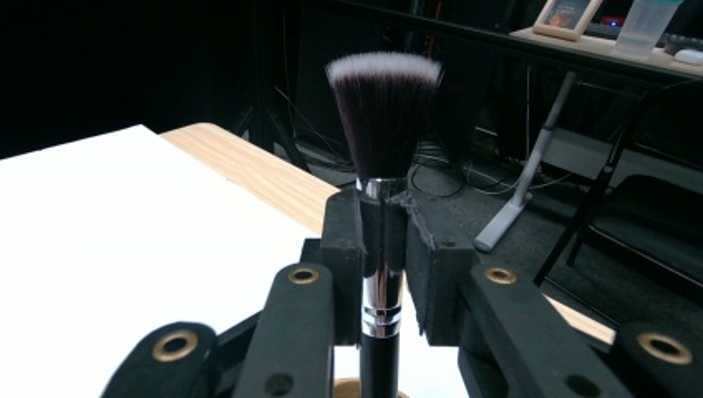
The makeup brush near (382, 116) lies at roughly 7 centimeters from the camera.
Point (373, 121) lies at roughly 8 centimeters from the camera.
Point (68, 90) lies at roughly 98 centimeters from the camera.
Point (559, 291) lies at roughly 121 centimeters from the camera.
